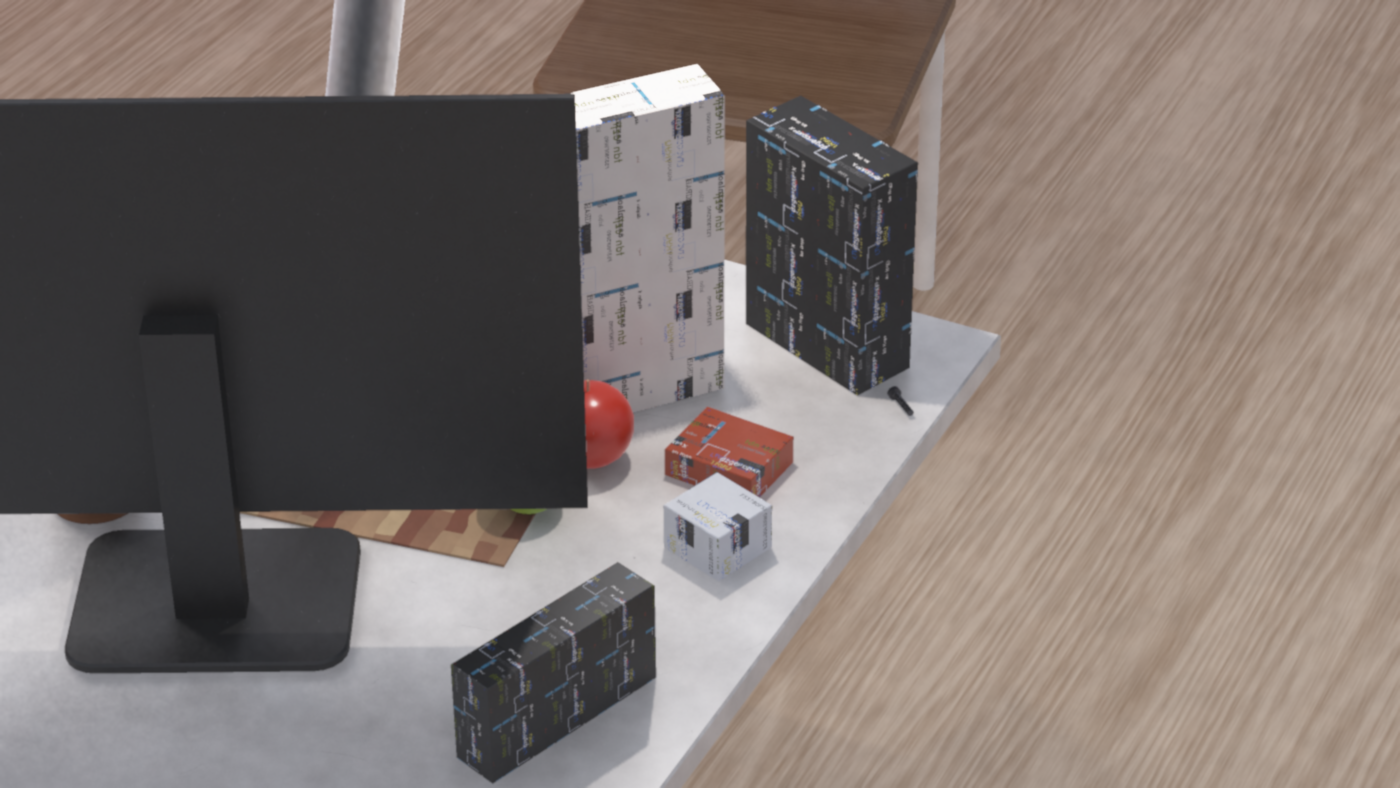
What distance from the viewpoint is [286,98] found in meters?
2.276

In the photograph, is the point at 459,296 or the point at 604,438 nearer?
the point at 459,296

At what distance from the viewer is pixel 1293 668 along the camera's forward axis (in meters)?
3.651

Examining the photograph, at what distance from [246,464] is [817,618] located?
4.495 ft

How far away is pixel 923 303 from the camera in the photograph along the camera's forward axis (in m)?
4.249

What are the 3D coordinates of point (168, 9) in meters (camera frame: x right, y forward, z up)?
(-0.809, 4.902, 0.585)

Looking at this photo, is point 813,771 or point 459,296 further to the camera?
point 813,771

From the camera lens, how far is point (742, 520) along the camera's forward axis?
8.390 feet

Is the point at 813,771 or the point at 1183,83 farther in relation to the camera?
the point at 1183,83

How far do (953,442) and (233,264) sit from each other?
1.780 m

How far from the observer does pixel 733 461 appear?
8.684 ft

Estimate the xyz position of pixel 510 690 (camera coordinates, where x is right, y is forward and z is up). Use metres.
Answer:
(-0.138, 2.341, -0.215)

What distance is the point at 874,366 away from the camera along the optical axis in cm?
276.5

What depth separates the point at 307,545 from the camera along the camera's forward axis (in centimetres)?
258.9

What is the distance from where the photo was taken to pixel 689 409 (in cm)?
275.4

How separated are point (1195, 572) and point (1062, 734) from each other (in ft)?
1.104

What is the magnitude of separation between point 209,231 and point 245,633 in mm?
345
